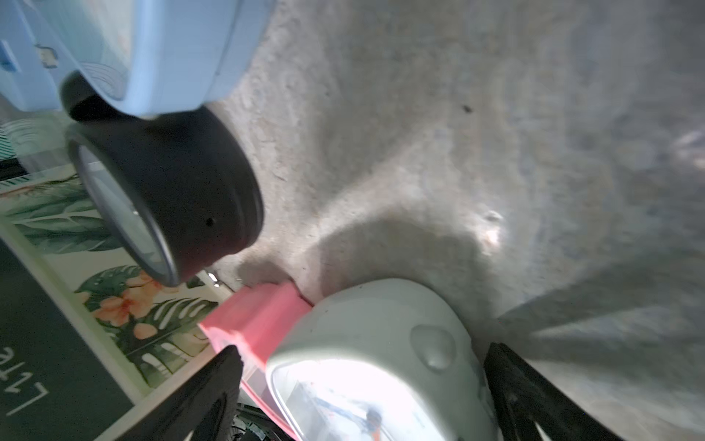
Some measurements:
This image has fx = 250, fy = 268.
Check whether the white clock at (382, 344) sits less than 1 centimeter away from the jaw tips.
no
